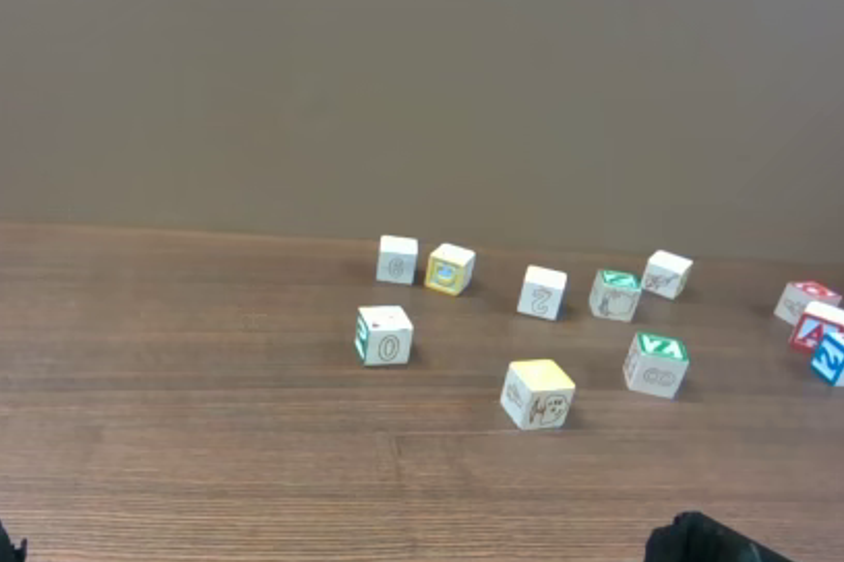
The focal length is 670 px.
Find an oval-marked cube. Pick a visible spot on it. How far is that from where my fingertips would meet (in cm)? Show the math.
Where the fingertips would meet: at (335, 551), depth ≈ 9.5 cm
Oval-marked cube: at (538, 391), depth ≈ 39.2 cm
Forward = object depth − fingertip depth = 39.2 − 9.5 = 29.7 cm
Right of the fingertips ≈ 11.6 cm
Down from the fingertips ≈ 1.1 cm
Straight-line distance = √(forward² + right² + down²) = √(29.7² + 11.6² + 1.1²) = 31.9 cm
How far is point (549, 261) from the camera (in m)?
0.629
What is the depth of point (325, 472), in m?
0.357
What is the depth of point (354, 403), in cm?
41.0
